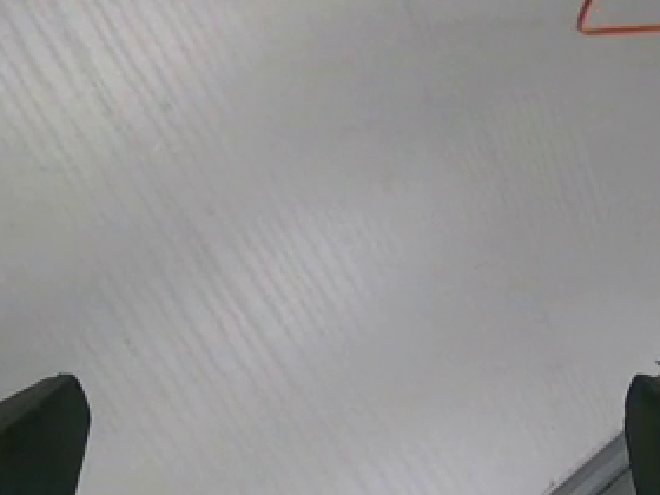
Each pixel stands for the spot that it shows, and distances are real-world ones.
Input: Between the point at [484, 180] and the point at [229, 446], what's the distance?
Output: Approx. 5.1 inches.
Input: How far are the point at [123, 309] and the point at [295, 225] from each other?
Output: Approx. 2.4 inches.
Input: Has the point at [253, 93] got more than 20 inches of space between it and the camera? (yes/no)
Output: No.
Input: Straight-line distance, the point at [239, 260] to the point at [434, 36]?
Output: Approx. 4.0 inches.
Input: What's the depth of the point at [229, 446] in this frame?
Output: Approx. 12.2 inches.
